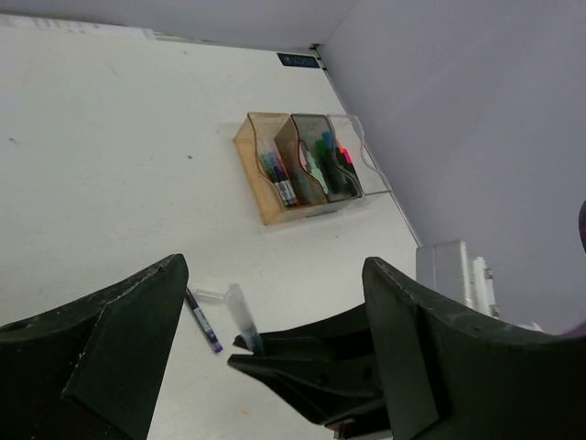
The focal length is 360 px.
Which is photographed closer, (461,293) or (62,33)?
(461,293)

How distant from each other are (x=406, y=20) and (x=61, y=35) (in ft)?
1.93

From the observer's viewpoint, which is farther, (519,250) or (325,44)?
(325,44)

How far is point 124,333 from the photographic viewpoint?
94 millimetres

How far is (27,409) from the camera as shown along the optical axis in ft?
0.20

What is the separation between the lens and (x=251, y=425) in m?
0.41

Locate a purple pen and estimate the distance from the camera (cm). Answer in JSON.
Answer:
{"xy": [203, 323], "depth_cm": 42.8}

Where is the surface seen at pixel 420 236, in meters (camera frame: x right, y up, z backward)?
(0.287, -0.029, -0.764)

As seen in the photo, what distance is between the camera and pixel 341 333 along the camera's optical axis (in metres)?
0.22

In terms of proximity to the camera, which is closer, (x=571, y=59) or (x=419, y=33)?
(x=571, y=59)

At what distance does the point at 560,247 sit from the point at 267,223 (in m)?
0.48

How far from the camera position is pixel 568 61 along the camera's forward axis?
0.53 m

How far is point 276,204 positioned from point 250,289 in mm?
127

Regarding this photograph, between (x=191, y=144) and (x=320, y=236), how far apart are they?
24.6 centimetres

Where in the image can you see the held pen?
(240, 316)

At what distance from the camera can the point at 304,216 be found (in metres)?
0.57

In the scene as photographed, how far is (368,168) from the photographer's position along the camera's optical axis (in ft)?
2.41

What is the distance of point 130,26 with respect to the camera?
0.57m

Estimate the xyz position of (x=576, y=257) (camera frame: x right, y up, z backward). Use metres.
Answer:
(0.468, -0.054, -0.573)
